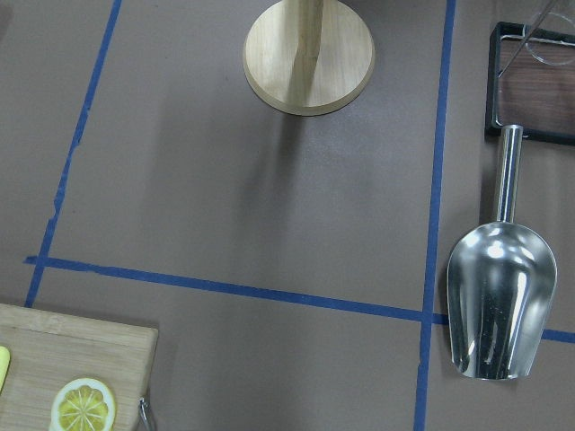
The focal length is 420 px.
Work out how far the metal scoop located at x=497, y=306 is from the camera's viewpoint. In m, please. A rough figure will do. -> Close to 0.38m.
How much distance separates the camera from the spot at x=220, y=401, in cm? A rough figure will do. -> The spot at x=220, y=401 sits about 40cm away.
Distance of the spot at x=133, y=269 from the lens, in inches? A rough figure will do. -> That's 17in.
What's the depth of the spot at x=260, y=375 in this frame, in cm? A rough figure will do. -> I'd estimate 40cm.
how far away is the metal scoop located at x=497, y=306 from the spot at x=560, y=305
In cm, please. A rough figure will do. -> My estimate is 8cm.
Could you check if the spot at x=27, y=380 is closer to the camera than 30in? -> yes
